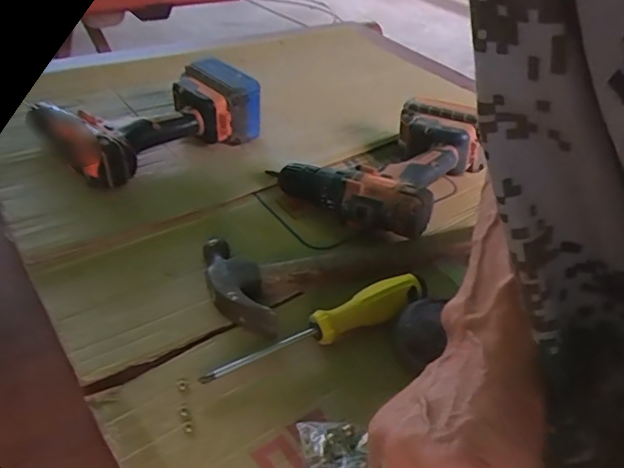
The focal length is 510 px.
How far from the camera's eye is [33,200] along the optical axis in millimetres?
491

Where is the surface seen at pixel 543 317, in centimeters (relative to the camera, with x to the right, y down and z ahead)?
(10.8, 3.9, 24.1)

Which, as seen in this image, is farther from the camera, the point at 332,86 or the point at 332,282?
the point at 332,86

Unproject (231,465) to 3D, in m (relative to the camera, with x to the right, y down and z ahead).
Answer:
(-0.054, 0.154, 0.342)

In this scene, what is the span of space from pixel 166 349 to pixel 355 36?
2.718 ft

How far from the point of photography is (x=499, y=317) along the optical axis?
0.268 metres

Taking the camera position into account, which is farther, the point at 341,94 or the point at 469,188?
the point at 341,94

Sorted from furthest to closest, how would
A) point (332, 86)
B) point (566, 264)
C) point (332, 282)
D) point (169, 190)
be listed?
point (332, 86)
point (169, 190)
point (332, 282)
point (566, 264)

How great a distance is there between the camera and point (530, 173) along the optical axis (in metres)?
0.220

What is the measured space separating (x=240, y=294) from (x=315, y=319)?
6.6 centimetres

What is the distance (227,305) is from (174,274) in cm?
8.0

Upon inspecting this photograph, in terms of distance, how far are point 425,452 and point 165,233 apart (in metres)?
0.365

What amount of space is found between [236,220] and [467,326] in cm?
32.1

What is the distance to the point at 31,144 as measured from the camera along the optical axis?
0.552 metres

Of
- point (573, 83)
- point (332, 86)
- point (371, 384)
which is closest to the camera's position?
point (573, 83)

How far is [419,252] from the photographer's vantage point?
1.700 ft

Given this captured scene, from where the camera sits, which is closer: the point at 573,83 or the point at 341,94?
the point at 573,83

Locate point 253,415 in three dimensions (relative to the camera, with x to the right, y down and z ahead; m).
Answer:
(-0.043, 0.132, 0.374)

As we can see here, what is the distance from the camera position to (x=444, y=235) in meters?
0.532

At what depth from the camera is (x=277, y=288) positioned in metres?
0.464

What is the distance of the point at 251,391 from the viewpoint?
1.268 feet

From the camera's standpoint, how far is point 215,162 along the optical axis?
63.0 cm

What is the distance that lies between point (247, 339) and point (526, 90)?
0.995ft
